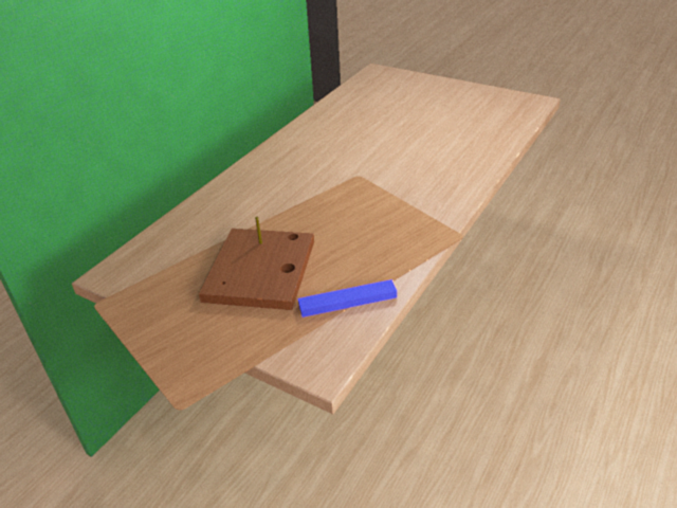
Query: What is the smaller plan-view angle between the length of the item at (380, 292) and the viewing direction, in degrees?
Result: 78
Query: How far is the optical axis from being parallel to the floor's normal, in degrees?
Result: 52
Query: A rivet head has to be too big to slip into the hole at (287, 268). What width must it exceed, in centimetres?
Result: 3
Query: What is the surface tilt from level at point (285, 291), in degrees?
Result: 0
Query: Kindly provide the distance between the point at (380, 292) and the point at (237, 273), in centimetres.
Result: 26
